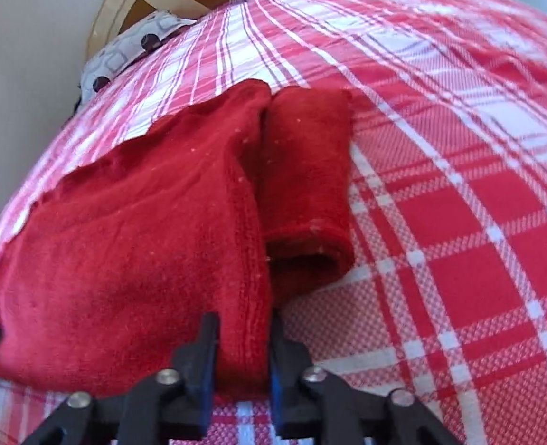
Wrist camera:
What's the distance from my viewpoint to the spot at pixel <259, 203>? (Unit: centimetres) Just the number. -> 13.5
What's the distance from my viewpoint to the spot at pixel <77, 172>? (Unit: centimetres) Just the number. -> 27.4
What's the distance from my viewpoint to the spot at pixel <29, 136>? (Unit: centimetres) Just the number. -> 142.9
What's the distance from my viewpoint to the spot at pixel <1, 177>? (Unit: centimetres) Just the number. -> 115.3
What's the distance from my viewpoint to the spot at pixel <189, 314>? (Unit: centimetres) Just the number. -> 11.7
